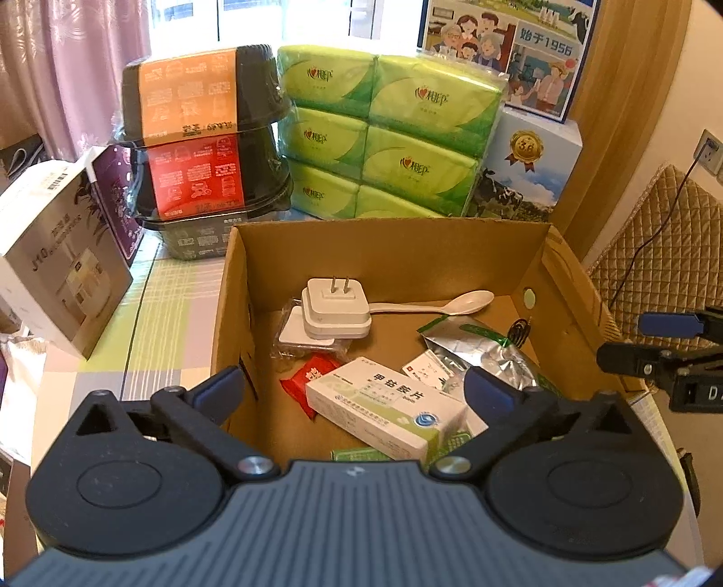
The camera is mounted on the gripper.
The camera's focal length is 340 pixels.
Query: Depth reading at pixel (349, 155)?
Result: Around 38.1 centimetres
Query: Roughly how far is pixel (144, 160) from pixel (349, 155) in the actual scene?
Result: Around 23.9 centimetres
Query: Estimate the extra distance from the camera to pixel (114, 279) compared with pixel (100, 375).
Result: Around 4.4 centimetres
